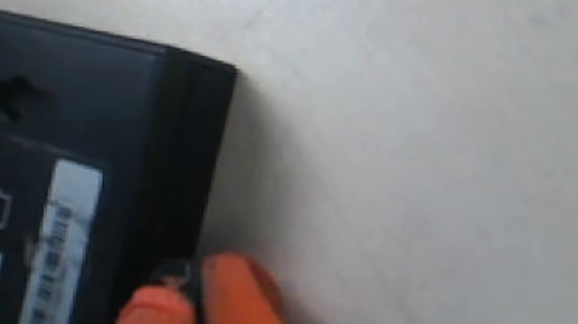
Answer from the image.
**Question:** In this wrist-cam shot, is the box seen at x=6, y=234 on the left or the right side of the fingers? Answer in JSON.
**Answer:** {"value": "left"}

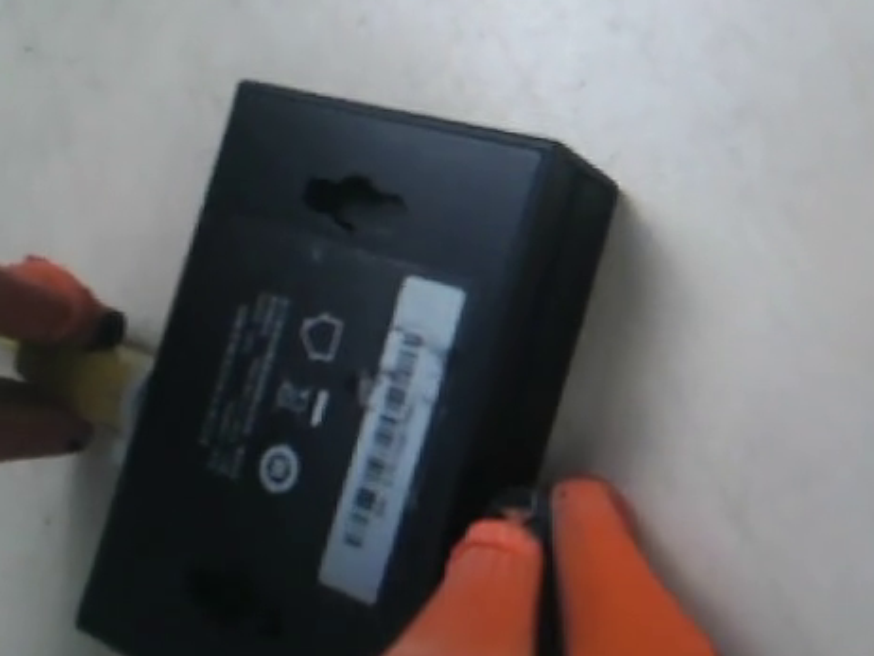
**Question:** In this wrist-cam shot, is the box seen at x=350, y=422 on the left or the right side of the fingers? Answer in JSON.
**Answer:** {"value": "left"}

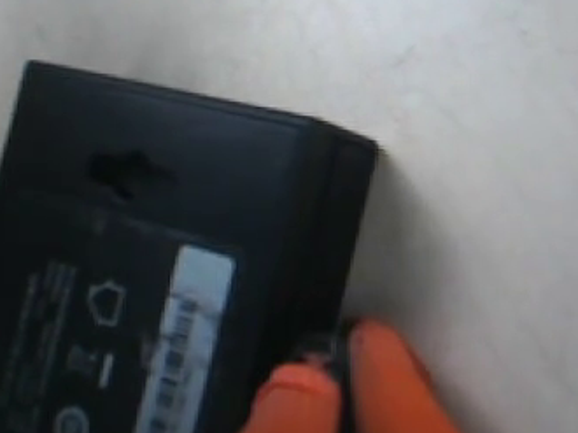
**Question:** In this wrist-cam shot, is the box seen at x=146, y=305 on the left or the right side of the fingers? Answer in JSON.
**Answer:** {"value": "left"}

